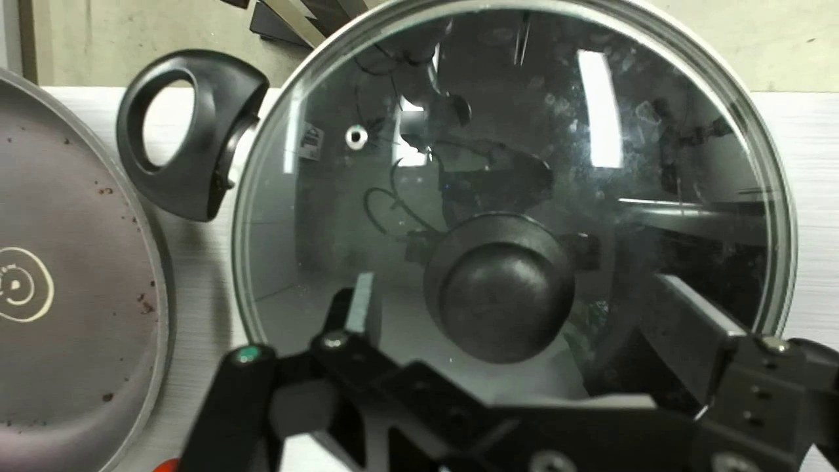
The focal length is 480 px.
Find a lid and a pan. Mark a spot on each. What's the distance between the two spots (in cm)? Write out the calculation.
Lid: pixel (601, 123), depth ≈ 19.8 cm
Pan: pixel (86, 339), depth ≈ 36.9 cm
Difference across the image ≈ 35.4 cm
Depth difference = 36.9 − 19.8 = 17.1 cm
Distance = √(difference across the image² + depth difference²) = √(35.4² + 17.1²) = 39.3 cm
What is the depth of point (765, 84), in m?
1.274
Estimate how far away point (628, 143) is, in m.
0.198
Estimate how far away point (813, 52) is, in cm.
125.2
